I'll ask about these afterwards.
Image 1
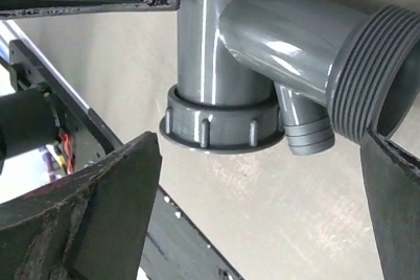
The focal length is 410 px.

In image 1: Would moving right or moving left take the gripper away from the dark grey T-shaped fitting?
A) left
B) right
A) left
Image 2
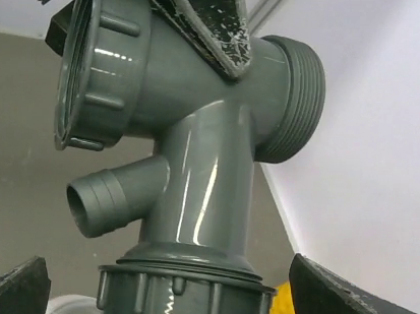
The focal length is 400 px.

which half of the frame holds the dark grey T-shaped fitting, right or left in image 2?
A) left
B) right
A) left
